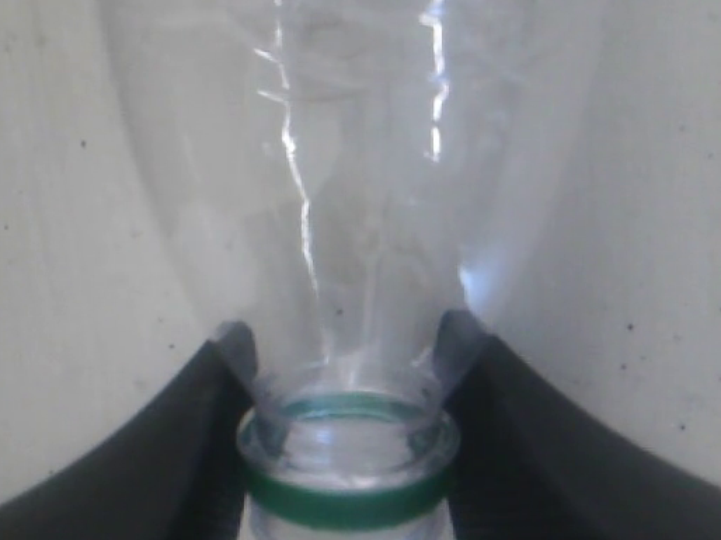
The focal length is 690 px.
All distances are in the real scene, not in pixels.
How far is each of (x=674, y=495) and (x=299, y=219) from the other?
0.092 m

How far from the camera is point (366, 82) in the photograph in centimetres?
13.6

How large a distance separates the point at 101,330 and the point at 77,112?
5.2 centimetres

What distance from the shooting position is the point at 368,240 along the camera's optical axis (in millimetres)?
141

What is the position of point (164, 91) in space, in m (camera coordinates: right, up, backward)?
(-0.044, 0.040, -0.151)

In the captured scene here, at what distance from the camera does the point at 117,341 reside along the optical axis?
0.546 feet

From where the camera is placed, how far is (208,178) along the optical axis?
0.152m

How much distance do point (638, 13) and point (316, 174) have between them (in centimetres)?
6.6

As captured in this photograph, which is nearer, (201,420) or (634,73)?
(201,420)

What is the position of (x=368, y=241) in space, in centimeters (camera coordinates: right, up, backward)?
(0.2, 0.6, -14.1)

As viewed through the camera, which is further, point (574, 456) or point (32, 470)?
point (32, 470)

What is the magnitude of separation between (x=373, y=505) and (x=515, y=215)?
0.191 feet

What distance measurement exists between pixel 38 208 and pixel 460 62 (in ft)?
0.356

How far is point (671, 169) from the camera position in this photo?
0.377ft

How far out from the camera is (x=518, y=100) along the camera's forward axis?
0.125 meters

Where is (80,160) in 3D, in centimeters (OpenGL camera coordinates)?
(-6.6, 2.6, -16.1)

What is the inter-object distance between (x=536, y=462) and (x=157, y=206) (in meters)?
0.106

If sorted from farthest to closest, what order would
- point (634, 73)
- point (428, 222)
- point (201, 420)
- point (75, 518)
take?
1. point (428, 222)
2. point (634, 73)
3. point (201, 420)
4. point (75, 518)

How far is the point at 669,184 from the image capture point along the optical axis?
11.5 cm

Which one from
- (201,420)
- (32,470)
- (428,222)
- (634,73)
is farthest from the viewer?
(32,470)

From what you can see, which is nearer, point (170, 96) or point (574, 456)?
point (574, 456)

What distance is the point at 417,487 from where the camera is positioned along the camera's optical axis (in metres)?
0.103

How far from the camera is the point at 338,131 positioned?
0.140 metres
